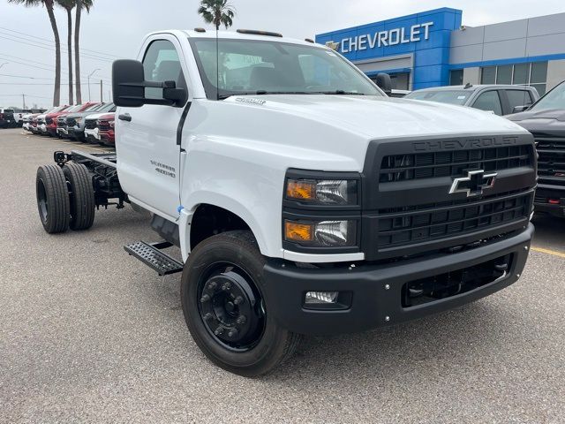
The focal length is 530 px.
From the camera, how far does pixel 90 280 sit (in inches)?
190

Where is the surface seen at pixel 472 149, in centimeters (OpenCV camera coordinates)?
(102, -33, 286)

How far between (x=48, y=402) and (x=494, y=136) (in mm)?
2831

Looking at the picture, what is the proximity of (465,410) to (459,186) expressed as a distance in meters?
1.16

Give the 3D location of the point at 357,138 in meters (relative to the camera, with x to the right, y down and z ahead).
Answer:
(0.36, -0.36, 2.58)

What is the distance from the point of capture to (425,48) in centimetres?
3011

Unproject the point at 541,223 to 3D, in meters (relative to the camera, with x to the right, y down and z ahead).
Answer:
(3.38, 0.16, 6.97)

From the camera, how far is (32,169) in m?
13.7

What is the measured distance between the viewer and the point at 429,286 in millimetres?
2900

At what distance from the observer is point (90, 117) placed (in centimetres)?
1945

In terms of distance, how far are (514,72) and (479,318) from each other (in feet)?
87.7

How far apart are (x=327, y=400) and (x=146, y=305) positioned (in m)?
1.91

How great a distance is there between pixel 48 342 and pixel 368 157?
2483 mm

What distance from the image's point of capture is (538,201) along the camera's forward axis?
557cm

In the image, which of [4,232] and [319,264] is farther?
[4,232]

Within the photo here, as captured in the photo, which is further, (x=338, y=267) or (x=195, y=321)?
(x=195, y=321)

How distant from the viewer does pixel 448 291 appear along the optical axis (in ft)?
9.96

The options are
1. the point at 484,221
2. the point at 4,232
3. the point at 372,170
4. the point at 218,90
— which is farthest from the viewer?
the point at 4,232

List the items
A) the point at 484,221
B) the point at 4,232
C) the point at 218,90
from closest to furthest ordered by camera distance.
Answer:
1. the point at 484,221
2. the point at 218,90
3. the point at 4,232

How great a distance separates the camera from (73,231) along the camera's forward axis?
6.61 m

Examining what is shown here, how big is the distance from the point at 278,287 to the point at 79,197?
4.29m

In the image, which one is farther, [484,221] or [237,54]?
[237,54]

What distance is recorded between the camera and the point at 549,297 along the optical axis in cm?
434
